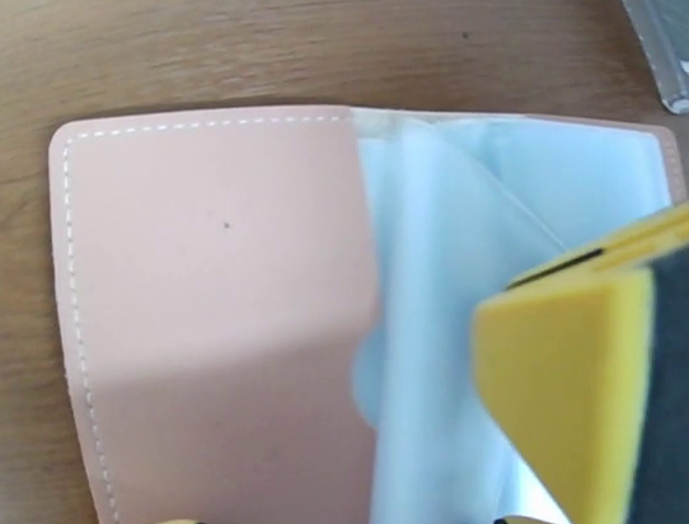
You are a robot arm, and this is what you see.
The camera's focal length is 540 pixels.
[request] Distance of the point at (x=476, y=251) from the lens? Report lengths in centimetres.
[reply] roughly 10.4 centimetres
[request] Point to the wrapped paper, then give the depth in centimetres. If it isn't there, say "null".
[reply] null
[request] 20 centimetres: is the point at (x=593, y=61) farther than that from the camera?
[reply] no
